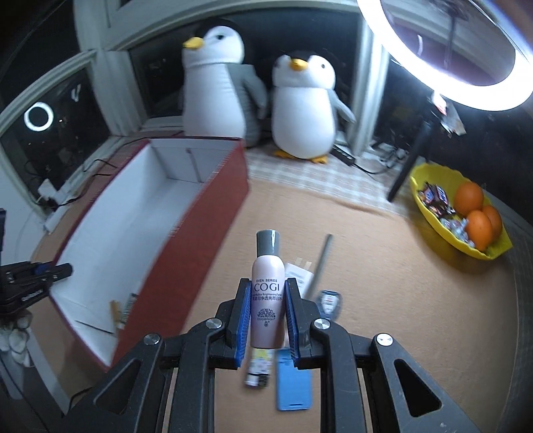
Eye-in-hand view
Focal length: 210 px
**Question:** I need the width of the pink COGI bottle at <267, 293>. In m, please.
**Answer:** 0.018 m

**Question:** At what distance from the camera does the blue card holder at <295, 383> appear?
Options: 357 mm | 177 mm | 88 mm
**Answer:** 177 mm

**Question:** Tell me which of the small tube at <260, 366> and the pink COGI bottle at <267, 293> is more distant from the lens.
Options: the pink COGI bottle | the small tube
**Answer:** the small tube

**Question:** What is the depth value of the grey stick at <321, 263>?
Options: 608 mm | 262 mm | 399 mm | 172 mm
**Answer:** 262 mm

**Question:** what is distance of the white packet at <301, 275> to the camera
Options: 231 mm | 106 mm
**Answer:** 231 mm

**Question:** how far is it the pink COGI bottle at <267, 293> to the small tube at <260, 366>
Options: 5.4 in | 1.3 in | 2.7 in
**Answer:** 5.4 in

